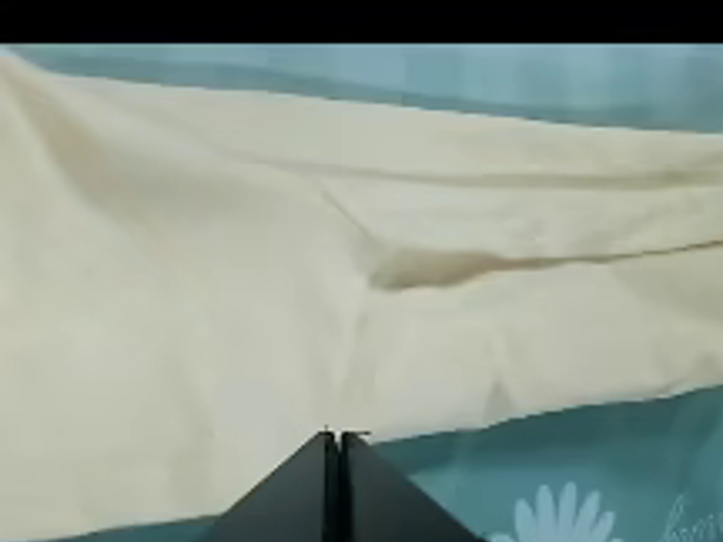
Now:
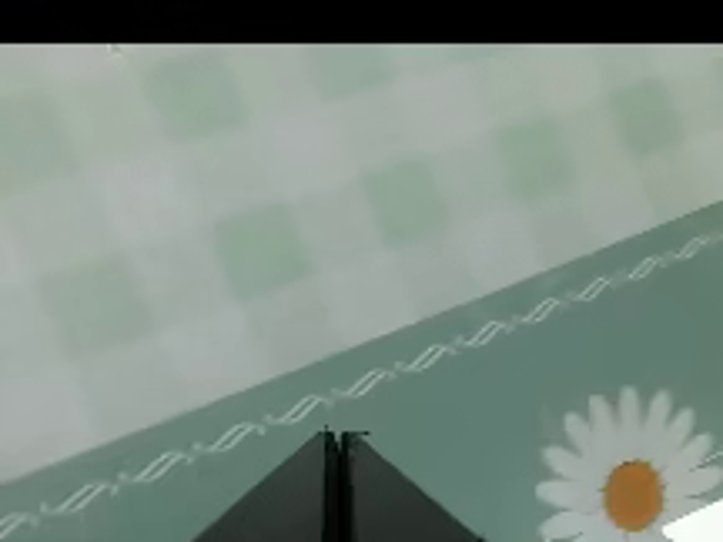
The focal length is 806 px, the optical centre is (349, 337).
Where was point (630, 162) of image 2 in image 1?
[592, 270]
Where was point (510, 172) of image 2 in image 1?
[503, 250]
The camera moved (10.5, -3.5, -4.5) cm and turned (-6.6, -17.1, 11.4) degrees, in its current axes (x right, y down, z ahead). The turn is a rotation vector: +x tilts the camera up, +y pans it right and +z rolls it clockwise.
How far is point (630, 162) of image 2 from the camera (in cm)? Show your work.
In image 1: (592, 270)
Lens distortion: small
Without the rotation = (592, 270) rotated by (6.6, 17.1, -11.4) degrees = (865, 75)
Shift in x = 865 − 630 = 235 px
Pixels from centre = 865 − 349 = 516 px
Depth = (focal length × move right − pixels from centre × move ahead) / shift = (806 × 10.5 − 516 × (-4.5)) / 235 = (8463 − (-2322)) / 235 = 10785 / 235 = 45.9 cm
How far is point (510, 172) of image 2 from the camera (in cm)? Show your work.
In image 1: (503, 250)
Lens distortion: small
Without the rotation = (503, 250) rotated by (6.6, 17.1, -11.4) degrees = (747, 81)
Shift in x = 747 − 510 = 237 px
Pixels from centre = 747 − 349 = 398 px
Depth = (focal length × move right − pixels from centre × move ahead) / shift = (806 × 10.5 − 398 × (-4.5)) / 237 = (8463 − (-1791)) / 237 = 10254 / 237 = 43.3 cm
